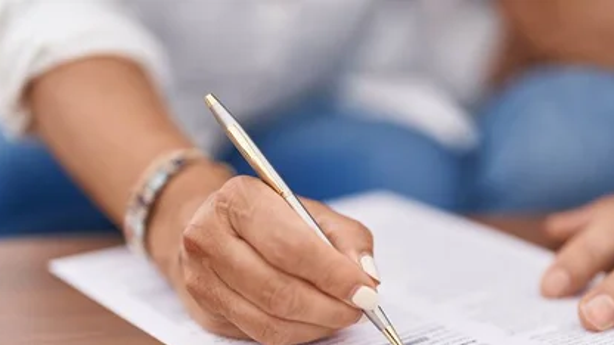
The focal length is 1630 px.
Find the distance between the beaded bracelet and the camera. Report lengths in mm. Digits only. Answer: 821
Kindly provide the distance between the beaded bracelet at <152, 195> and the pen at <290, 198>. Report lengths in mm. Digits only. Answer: 131
